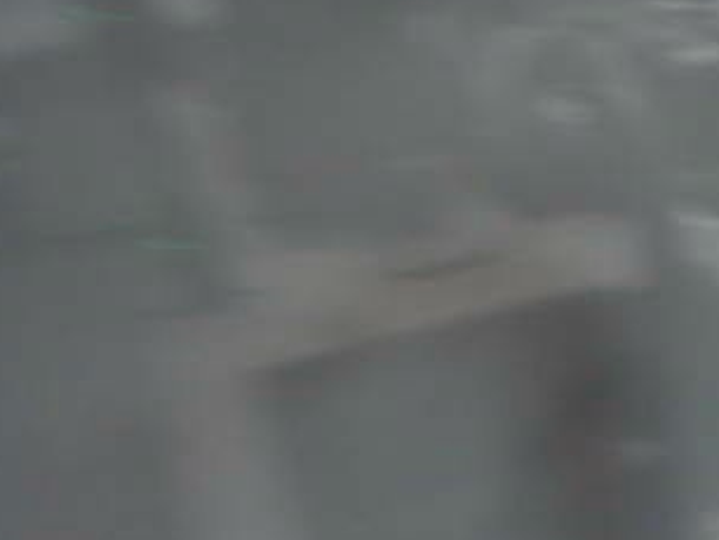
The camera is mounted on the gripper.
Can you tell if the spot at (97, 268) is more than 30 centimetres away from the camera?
yes

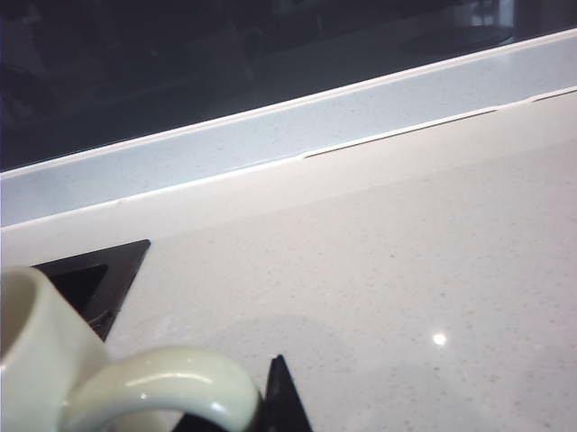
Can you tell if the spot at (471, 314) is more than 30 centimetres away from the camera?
no

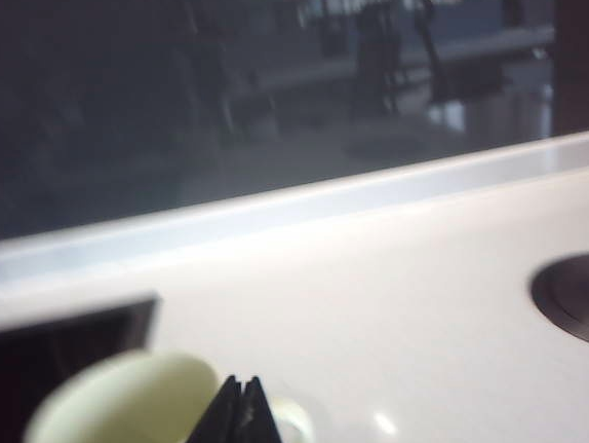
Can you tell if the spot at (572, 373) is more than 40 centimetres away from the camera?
no

